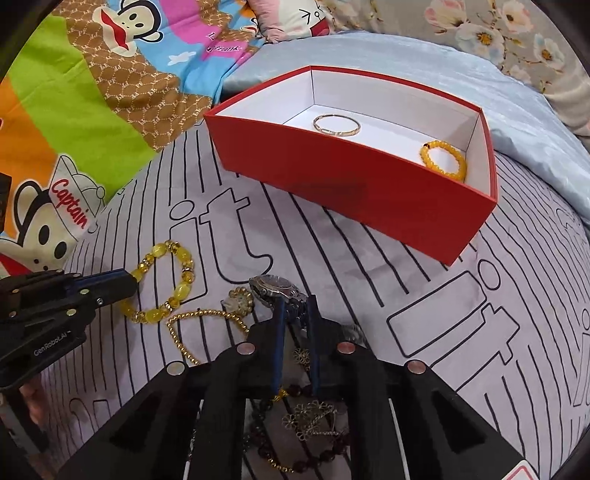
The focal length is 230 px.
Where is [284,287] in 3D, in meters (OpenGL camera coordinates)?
(-0.007, -0.022, -0.128)

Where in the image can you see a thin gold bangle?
[336,126]

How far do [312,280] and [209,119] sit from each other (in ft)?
0.53

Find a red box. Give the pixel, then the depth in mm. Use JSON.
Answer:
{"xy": [354, 192], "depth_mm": 143}

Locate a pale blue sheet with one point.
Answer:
(406, 59)

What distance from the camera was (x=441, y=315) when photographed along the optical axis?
119 mm

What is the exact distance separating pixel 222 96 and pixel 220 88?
0.070 feet

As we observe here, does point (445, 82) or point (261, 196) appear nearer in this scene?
point (261, 196)

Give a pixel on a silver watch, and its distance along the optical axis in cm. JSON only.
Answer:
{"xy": [273, 288], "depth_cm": 12.7}

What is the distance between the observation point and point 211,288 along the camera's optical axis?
0.15 m

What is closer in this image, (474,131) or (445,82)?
(474,131)

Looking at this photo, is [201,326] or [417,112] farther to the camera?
[417,112]

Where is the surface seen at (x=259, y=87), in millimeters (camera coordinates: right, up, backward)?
(-40, 174, -201)

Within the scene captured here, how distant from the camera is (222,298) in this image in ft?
0.48

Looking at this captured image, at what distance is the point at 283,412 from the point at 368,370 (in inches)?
2.87

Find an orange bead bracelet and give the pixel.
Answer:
(443, 161)

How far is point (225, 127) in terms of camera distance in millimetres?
166

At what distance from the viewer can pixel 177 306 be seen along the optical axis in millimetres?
144

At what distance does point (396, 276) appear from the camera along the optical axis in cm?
13.6

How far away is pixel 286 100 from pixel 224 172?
12.4 cm

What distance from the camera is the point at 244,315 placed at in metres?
0.14

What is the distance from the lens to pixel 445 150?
20.4 cm
